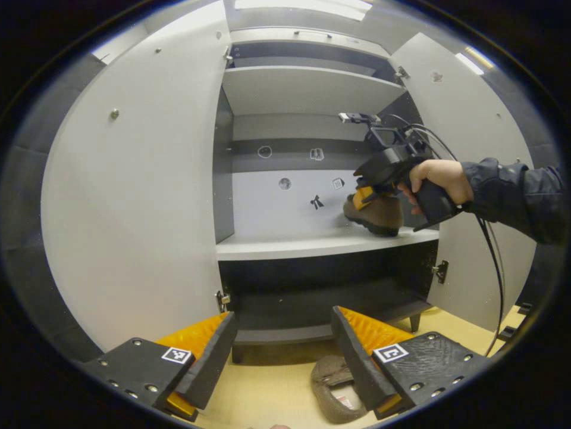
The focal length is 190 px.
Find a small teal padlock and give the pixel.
no small teal padlock in this image

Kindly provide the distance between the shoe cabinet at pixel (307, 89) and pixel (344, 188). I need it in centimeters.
34.6 centimeters

